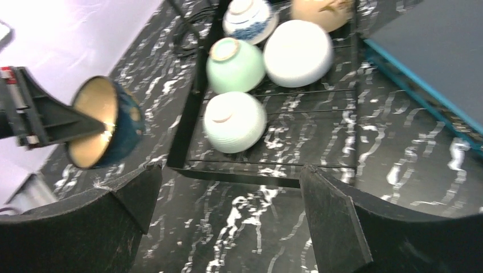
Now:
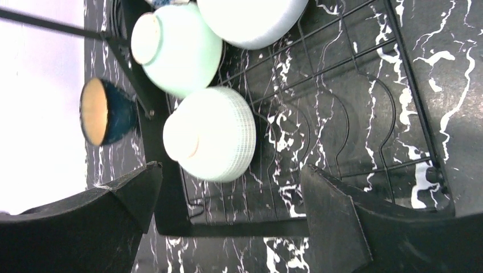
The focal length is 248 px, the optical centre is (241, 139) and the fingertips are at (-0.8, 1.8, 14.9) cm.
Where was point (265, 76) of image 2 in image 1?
[279, 104]
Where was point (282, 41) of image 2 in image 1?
[297, 90]
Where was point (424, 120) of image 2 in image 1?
[355, 153]
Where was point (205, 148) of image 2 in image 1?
[233, 120]
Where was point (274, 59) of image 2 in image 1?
[288, 98]
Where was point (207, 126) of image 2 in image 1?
[241, 109]
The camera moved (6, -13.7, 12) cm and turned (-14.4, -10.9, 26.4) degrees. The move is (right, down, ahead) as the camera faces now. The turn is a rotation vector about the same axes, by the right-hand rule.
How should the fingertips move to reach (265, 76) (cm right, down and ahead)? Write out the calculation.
In image 1: (279, 104)
Lens distortion: small
Corrected for the turn = (279, 104) rotated by (14.4, 10.9, -26.4) degrees = (295, 9)
Shift in y = 9 - 76 = -67 px
Pixels from centre = 9 - 139 = -130 px
Depth = (focal length * move down - pixels from centre * move ahead) / shift = (248 * (-13.7) - (-130) * 12) / (-67) = (-3397.6 - (-1560)) / (-67) = -1837.6 / (-67) = 27.4 cm
Right of the camera = (x - centre x) * depth / focal length = (265 - 241) * 27.4 / 248 = 2.7 cm
Down from the camera = (y - centre y) * depth / focal length = (76 - 139) * 27.4 / 248 = -7.0 cm
From the fingertips = (right, down, depth) - fingertips = (2.7, -7.0, 27.4) - (-0.8, 1.8, 14.9) = (3.5, -8.8, 12.5) cm
Between the fingers? no
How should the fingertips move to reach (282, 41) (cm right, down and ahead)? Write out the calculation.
In image 1: (297, 90)
Lens distortion: small
Corrected for the turn = (297, 90) rotated by (14.4, 10.9, -26.4) degrees = (308, -18)
Shift in y = -18 - 41 = -59 px
Pixels from centre = -18 - 139 = -157 px
Depth = (focal length * move down - pixels from centre * move ahead) / shift = (248 * (-13.7) - (-157) * 12) / (-59) = (-3397.6 - (-1884)) / (-59) = -1513.6 / (-59) = 25.7 cm
Right of the camera = (x - centre x) * depth / focal length = (282 - 241) * 25.7 / 248 = 4.2 cm
Down from the camera = (y - centre y) * depth / focal length = (41 - 139) * 25.7 / 248 = -10.2 cm
From the fingertips = (right, down, depth) - fingertips = (4.2, -10.2, 25.7) - (-0.8, 1.8, 14.9) = (5.0, -12.0, 10.8) cm
Between the fingers? no
